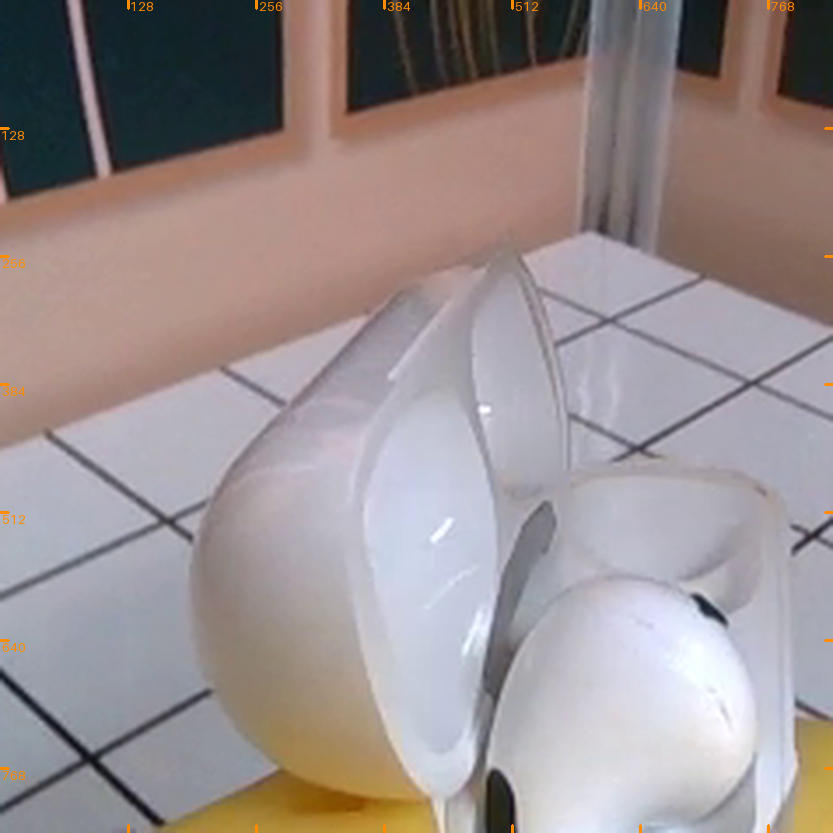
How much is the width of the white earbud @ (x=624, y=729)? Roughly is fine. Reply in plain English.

The width of the white earbud @ (x=624, y=729) is 16 mm.

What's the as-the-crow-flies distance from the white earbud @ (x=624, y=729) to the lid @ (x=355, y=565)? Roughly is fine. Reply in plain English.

The real-world distance between the white earbud @ (x=624, y=729) and the lid @ (x=355, y=565) is approximately 18 mm.

